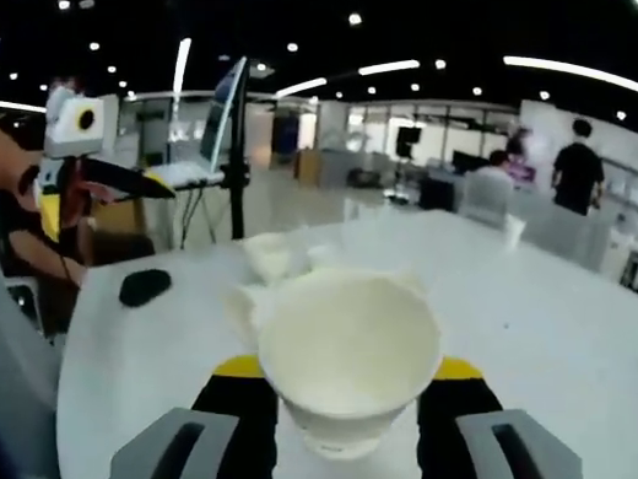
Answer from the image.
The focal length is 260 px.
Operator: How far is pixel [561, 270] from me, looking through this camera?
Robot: 0.493 meters
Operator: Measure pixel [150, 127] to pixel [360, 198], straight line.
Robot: 4.948 meters
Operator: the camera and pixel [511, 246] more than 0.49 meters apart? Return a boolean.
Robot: true
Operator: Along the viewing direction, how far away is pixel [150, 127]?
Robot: 4.546 meters
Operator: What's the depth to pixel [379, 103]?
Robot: 5.113 meters
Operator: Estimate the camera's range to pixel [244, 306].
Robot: 0.272 meters
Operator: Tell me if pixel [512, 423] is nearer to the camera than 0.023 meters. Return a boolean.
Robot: false
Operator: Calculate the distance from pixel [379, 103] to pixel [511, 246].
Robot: 5.474 meters
